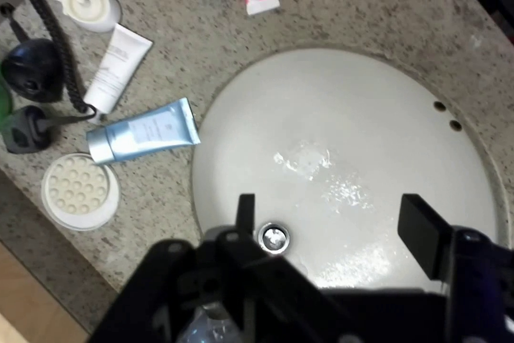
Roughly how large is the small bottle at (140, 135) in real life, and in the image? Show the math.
Real size ≈ 12.1 cm
Opposite edges: (89, 150), (193, 120)
Size in pixels = √((193 - 89)² + (150 - 120)²) = 108 px
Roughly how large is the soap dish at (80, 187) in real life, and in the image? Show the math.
Real size ≈ 9.1 cm
Opposite edges: (41, 191), (119, 191)
Size in pixels = 119 - 41 = 78 px
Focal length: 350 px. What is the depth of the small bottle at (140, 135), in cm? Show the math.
Depth = focal length × real size / size in pixels = 350 × 12.1 / 108 = 39.2 cm
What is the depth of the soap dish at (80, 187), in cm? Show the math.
Depth = focal length × real size / size in pixels = 350 × 9.1 / 78 = 40.8 cm
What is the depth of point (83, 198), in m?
0.410
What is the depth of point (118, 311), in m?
0.086
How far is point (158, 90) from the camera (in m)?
0.405
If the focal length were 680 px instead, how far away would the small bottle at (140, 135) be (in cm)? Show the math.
Depth = focal length × real size / size in pixels = 680 × 12.1 / 108 = 76.2 cm
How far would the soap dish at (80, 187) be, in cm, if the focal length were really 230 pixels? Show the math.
Depth = focal length × real size / size in pixels = 230 × 9.1 / 78 = 26.8 cm
